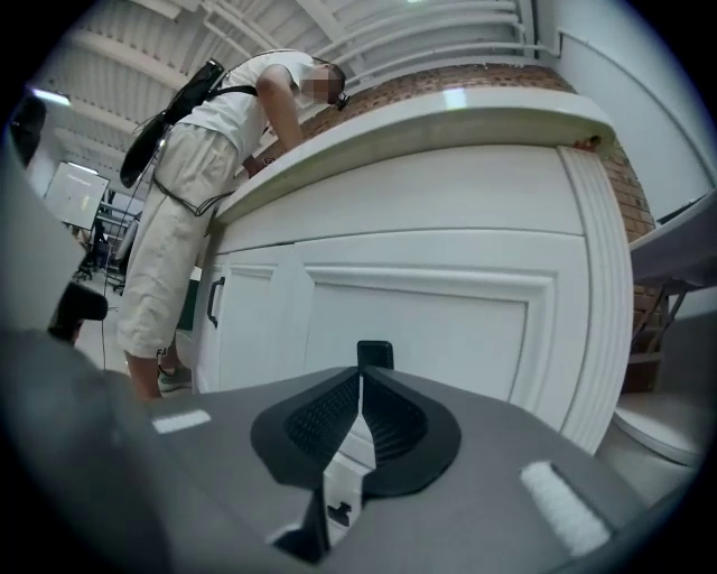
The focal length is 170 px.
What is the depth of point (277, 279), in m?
0.213
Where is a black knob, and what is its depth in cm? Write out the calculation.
Pixel: (374, 353)
Edge pixels: (357, 354), (392, 354)
Apparent size = 392 - 357 = 35 px
Physical size: about 2.7 cm
Depth = focal length * physical size / apparent size = 170 * 2.7 / 35 = 13.1 cm
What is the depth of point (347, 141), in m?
0.145
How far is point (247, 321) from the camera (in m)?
0.249
